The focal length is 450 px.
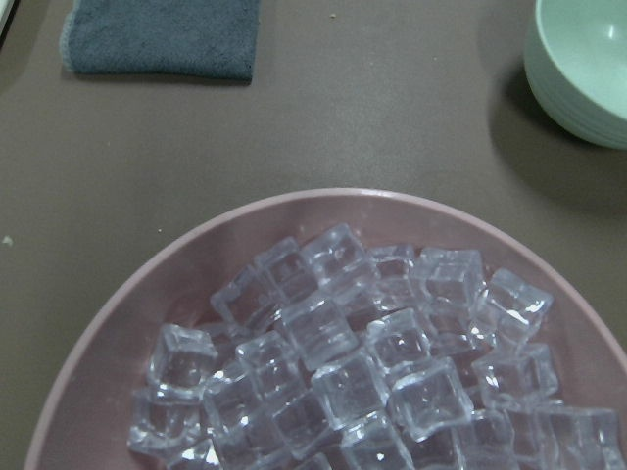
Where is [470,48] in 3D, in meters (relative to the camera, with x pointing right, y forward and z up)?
(0.112, 0.325, 0.133)

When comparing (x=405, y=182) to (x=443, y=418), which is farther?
(x=405, y=182)

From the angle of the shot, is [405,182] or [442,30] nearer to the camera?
[405,182]

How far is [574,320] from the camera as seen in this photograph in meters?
0.164

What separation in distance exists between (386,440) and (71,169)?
234 millimetres

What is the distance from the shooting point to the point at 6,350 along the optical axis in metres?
0.237

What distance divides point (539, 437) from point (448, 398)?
0.035 meters

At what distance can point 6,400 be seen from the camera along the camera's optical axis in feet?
0.748

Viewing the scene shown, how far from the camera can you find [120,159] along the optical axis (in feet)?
0.915

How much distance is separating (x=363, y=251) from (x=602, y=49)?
0.857ft

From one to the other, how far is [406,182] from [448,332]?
0.397 feet

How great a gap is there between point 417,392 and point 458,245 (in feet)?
0.196

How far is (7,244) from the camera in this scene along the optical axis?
0.256 meters

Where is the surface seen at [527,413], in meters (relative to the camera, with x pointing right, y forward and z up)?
(0.081, 0.172, -0.069)

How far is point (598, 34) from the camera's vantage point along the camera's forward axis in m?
0.316

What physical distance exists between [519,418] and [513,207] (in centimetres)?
14.7

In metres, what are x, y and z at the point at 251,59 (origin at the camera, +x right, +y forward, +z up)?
(-0.042, 0.298, 0.115)

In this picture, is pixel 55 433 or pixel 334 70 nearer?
pixel 55 433

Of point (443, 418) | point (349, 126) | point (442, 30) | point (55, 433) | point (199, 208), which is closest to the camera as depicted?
point (55, 433)

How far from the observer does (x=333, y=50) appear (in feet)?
1.041

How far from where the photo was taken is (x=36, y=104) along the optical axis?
0.948ft

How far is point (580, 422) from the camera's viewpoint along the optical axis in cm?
16.2

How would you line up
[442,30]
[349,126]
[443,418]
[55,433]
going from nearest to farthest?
[55,433], [443,418], [349,126], [442,30]
